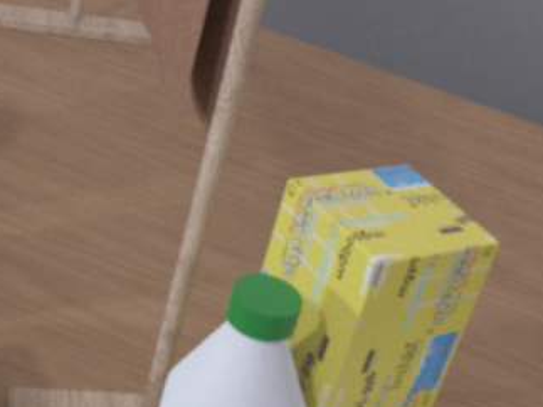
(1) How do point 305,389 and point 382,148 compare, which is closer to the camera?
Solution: point 305,389
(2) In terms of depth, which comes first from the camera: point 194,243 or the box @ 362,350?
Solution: box @ 362,350
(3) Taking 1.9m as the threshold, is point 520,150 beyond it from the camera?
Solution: nope
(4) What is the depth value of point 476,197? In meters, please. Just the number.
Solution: 1.044
